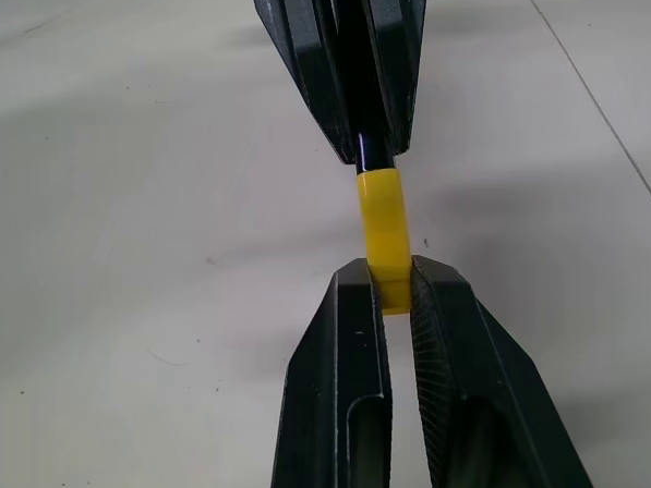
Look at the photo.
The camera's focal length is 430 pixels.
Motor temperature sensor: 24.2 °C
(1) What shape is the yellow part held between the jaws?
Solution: It is a straight, elongated shape, like a short bar or tube.
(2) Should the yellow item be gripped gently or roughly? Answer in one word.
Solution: Gently
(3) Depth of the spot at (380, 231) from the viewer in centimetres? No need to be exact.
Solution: 9
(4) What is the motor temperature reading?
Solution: 24.2 °C
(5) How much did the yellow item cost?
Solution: Can't tell from the photo.
